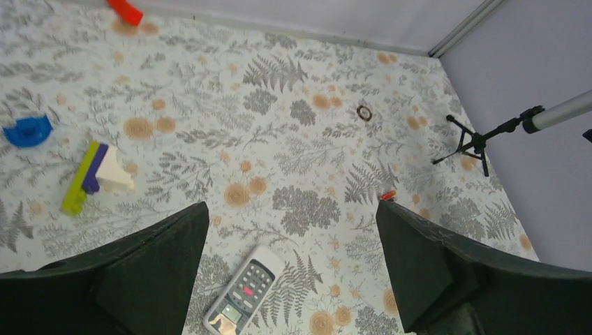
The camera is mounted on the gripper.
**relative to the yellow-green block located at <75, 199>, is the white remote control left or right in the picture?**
right

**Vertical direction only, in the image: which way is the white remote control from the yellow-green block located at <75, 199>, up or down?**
down

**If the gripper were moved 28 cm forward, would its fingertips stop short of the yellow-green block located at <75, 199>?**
No

